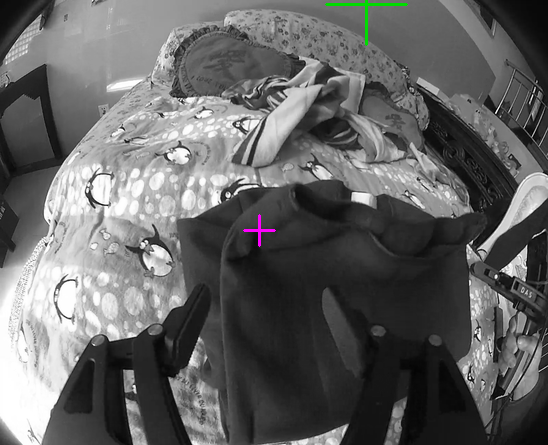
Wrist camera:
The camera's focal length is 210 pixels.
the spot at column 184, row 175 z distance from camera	221 millimeters
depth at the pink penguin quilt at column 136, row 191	201 millimeters
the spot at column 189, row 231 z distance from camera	174 millimeters
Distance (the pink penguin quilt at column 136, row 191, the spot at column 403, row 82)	1191 millimeters
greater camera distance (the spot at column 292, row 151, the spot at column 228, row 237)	The spot at column 292, row 151
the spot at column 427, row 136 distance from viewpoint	940 millimeters
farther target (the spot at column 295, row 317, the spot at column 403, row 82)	The spot at column 403, row 82
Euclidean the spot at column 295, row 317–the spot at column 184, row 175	189 millimeters
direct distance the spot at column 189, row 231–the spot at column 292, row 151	184 millimeters
